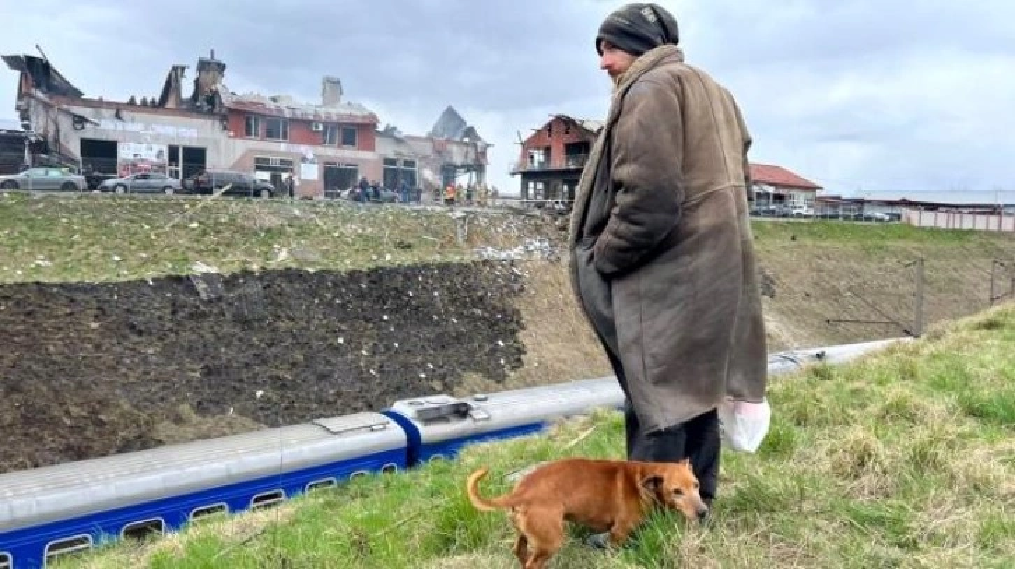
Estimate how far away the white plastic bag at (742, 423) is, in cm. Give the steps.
Endpoints: (745, 401), (745, 452)
Physical span ≈ 21.1 cm
Span in pixels = 452 - 401 = 51 px
Focal length ≈ 770 px
Distance = focal length * physical span / span in pixels = 770 * 21.1 / 51 = 318.6 cm
